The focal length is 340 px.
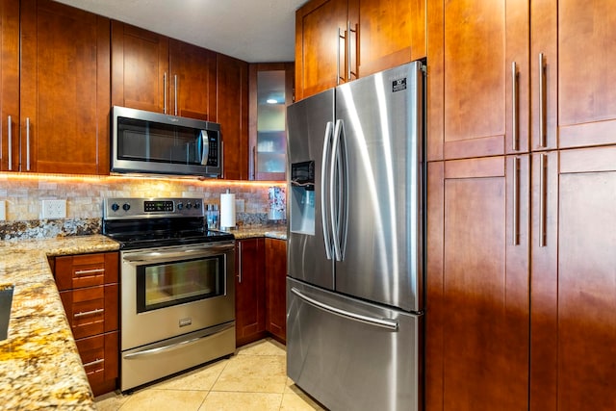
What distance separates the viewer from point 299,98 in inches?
85.5

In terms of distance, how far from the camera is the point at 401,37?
5.16ft

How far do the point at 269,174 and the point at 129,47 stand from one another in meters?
1.37

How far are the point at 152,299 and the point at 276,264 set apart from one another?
878 millimetres

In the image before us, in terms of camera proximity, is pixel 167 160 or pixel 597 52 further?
pixel 167 160

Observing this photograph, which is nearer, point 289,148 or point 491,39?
point 491,39

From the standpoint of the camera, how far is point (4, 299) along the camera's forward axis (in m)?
1.08

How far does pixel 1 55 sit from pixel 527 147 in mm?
2690

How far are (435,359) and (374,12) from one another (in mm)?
1636

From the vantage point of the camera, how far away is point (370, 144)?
1581 mm

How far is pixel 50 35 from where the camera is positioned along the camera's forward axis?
6.86ft

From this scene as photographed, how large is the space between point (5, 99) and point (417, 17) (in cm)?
226

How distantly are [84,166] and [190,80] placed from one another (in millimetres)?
998

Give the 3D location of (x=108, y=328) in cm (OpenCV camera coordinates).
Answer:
(-118, 73, 202)

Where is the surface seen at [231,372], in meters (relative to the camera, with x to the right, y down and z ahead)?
(-0.52, 1.13, 2.32)

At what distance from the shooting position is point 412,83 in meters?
1.44

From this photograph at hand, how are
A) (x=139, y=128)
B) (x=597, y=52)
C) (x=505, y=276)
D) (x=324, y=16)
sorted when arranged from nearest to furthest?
(x=597, y=52)
(x=505, y=276)
(x=324, y=16)
(x=139, y=128)

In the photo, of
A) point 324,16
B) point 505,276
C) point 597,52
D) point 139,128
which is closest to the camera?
point 597,52

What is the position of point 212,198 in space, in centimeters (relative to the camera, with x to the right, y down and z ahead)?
(-85, -6, 304)

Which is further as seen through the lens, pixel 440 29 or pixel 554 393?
pixel 440 29

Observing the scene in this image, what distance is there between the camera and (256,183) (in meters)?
3.30

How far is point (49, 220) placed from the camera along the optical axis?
2.31 m

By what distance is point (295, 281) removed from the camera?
2.07 metres
